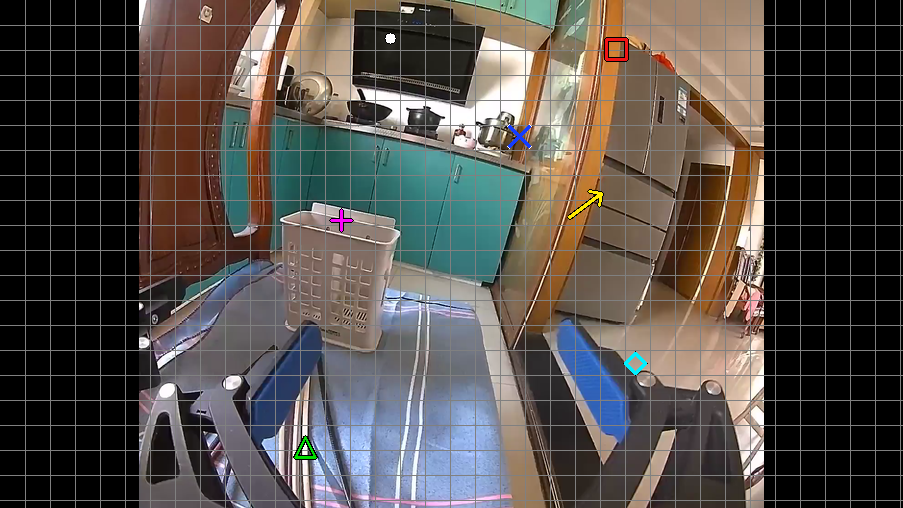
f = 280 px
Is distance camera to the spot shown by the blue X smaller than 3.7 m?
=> Yes
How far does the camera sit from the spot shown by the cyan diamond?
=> 1.31 m
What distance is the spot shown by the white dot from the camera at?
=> 1.49 m
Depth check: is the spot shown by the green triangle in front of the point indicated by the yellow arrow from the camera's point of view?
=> Yes
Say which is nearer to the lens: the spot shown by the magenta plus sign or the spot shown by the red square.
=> The spot shown by the magenta plus sign
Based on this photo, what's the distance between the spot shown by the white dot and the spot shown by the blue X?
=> 1.17 m
